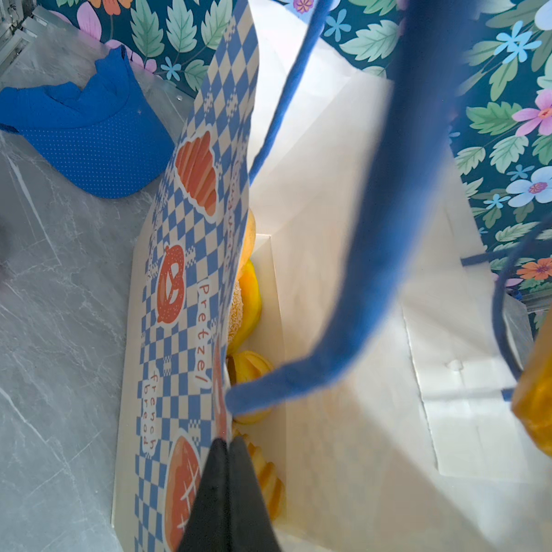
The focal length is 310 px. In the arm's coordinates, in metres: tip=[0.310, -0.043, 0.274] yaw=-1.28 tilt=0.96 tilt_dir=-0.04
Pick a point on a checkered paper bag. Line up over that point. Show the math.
Checkered paper bag: pixel (189, 335)
Going straight down, the gripper lands at: (143, 439)
Gap right in the image ≈ 0.007 m
Gap up in the image ≈ 0.051 m
Image right, in the arm's axes = (cos(yaw), sin(yaw)) = (cos(-1.28), sin(-1.28)) = (0.287, -0.958)
Image up, in the arm's axes = (-sin(yaw), cos(yaw)) = (0.958, 0.287)
Move = gap right × image right + gap up × image up = 0.007 × (0.287, -0.958) + 0.051 × (0.958, 0.287) = (0.051, 0.008) m
New position = tip + move = (0.310, -0.043) + (0.051, 0.008) = (0.361, -0.035) m
Length of the move = √(0.051² + 0.008²) = 0.052 m
Lined up before moving (within 0.02 m)? 0.052 ≥ 0.02, so no
